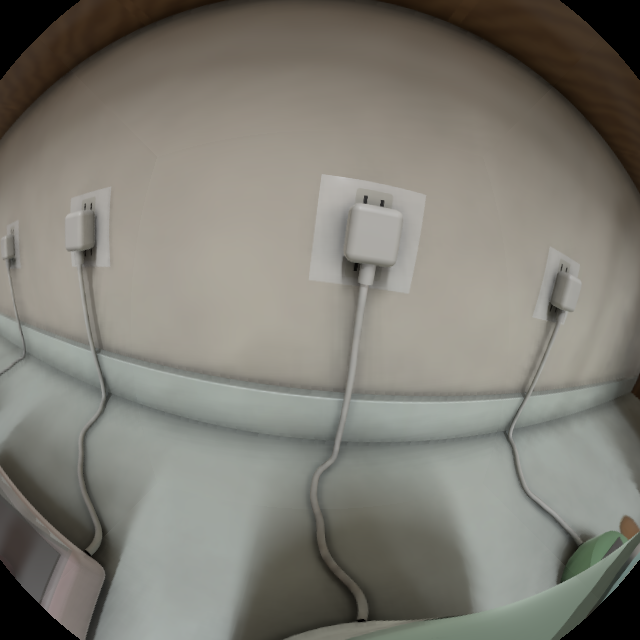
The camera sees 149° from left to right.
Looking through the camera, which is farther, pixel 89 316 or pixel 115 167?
pixel 89 316

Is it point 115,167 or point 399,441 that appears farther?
point 399,441

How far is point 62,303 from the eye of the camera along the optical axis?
0.183 meters

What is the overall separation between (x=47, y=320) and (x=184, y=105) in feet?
1.158

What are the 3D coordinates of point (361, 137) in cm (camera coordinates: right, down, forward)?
(3.0, -13.3, 13.9)

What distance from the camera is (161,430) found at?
19.6 centimetres

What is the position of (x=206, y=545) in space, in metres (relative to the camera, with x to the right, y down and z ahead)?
(-0.082, 0.163, 0.105)

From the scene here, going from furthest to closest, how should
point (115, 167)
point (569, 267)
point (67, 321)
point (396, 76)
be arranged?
1. point (67, 321)
2. point (569, 267)
3. point (115, 167)
4. point (396, 76)

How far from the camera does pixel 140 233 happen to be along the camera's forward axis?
0.162 m

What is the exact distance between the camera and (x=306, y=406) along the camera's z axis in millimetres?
210

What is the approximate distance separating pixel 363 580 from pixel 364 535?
40 mm

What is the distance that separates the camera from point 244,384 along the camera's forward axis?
8.19 inches

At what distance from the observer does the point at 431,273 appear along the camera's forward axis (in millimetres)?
177

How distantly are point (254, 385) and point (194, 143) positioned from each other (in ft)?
0.709

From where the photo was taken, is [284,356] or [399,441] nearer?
[284,356]

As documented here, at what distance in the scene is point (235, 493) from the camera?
15.6cm

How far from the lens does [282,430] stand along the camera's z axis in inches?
8.76

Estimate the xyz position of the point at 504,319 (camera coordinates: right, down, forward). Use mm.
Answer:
(184, -1, 191)

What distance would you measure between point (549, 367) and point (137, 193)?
0.508 metres

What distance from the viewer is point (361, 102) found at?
0.127 metres

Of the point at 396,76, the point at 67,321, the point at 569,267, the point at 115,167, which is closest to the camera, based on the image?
the point at 396,76

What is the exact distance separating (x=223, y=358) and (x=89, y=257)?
0.190 metres

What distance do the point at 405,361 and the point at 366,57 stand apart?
0.890 feet
